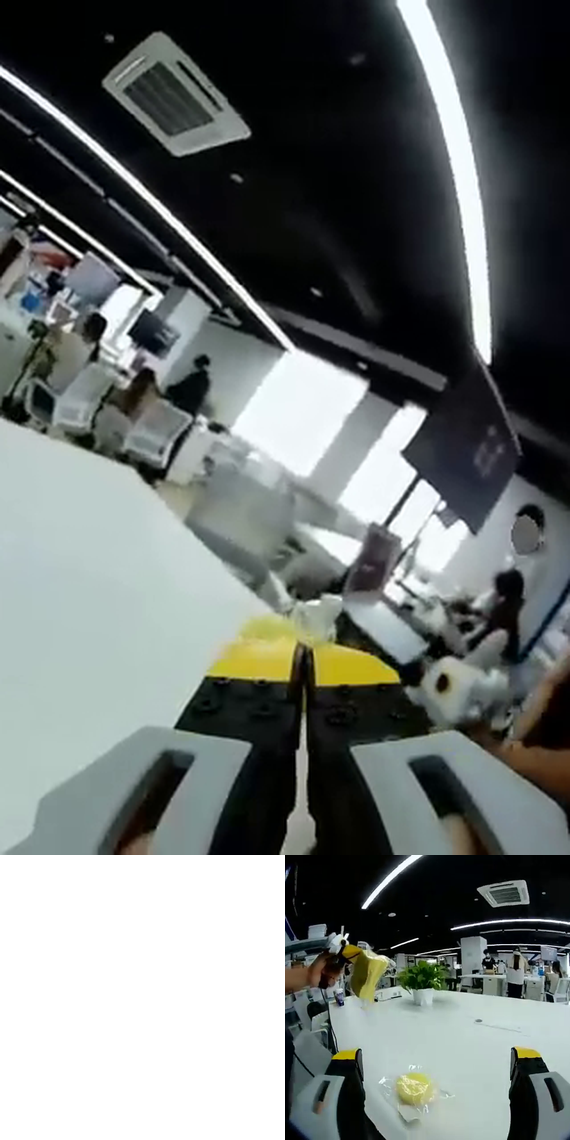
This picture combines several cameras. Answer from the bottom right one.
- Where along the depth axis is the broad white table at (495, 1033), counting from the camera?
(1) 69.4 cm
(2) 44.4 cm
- (2)
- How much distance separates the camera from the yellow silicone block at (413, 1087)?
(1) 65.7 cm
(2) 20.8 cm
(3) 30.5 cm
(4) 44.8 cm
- (2)
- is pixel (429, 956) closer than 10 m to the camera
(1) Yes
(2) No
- (1)
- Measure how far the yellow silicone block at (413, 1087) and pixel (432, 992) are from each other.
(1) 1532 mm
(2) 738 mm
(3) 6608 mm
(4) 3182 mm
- (2)
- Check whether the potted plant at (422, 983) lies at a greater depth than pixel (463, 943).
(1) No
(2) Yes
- (1)
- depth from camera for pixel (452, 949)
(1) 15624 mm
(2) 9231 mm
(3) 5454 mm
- (3)
